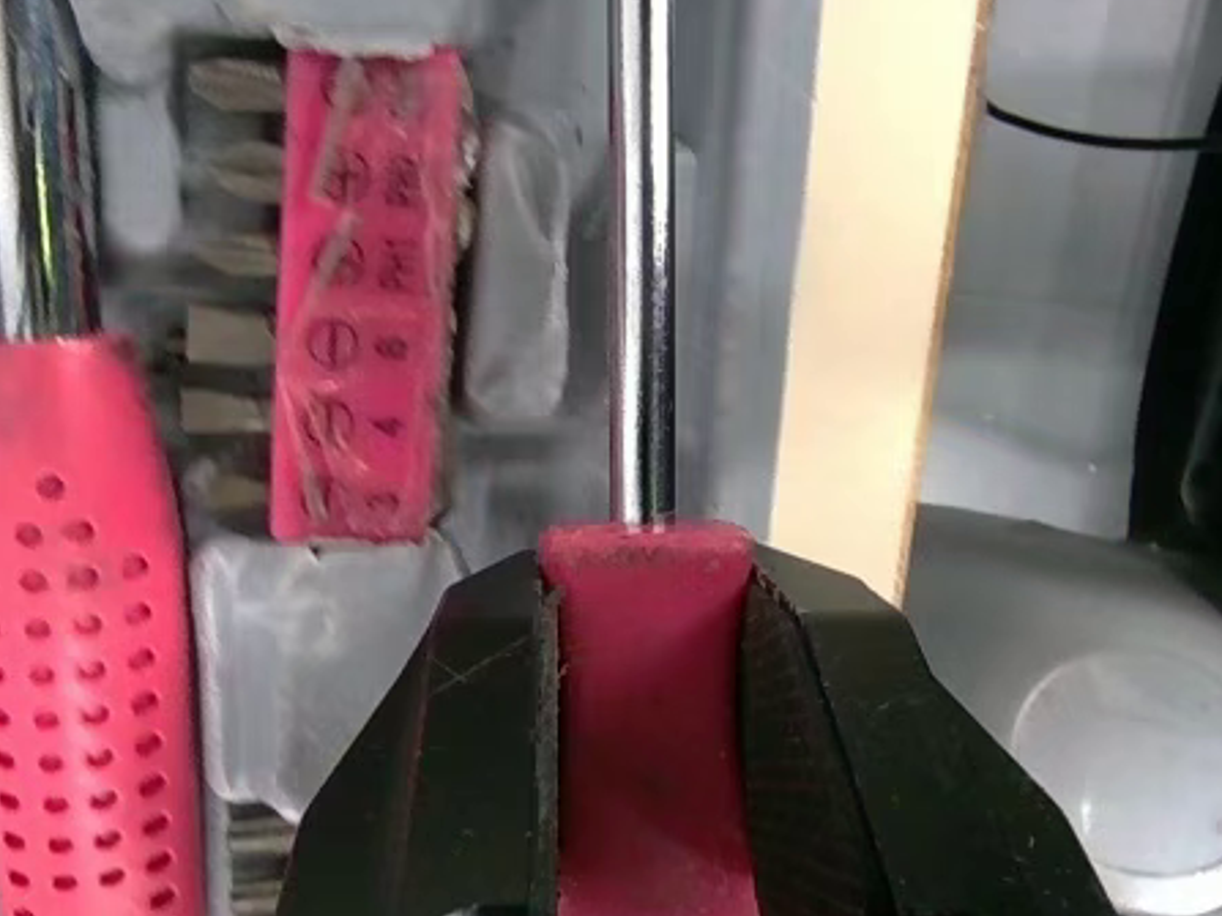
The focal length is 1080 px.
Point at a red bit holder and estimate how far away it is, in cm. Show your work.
Position in the image: (370, 140)
Opposite edges: (356, 538), (378, 60)
Size in the image = sqrt((378 - 356)^2 + (538 - 60)^2) = 479 px
Actual size ≈ 4.6 cm
Depth = focal length * actual size / size in the image = 1080 * 4.6 / 479 = 10.4 cm
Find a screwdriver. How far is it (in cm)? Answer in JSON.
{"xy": [66, 559], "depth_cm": 10.2}
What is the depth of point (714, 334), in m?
0.12
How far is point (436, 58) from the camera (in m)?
0.10
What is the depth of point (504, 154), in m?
0.11
